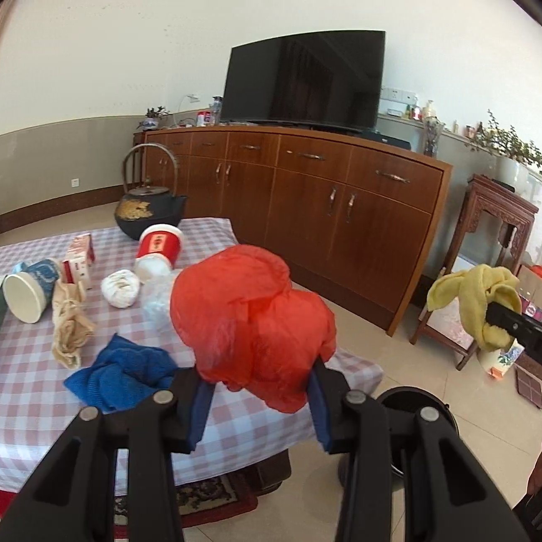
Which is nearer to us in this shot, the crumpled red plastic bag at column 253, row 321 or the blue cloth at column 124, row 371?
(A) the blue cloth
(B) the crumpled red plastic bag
B

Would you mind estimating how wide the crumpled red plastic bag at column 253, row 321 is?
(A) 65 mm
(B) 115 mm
A

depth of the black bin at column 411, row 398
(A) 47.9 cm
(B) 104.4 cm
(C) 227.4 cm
A

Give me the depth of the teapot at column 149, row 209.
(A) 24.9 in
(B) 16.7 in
B

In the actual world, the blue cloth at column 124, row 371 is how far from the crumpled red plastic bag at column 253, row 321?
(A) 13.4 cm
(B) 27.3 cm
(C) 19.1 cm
A

